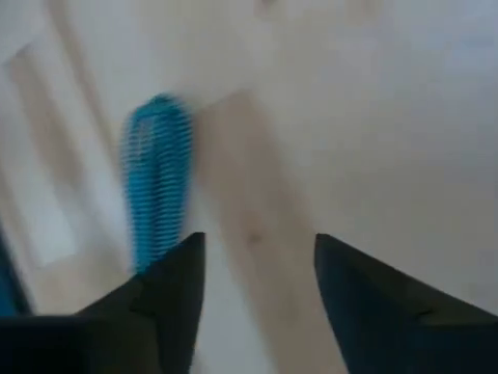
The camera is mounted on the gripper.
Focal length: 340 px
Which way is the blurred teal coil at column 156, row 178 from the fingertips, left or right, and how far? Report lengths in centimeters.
4 to the left
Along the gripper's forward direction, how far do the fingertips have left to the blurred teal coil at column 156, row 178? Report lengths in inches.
2
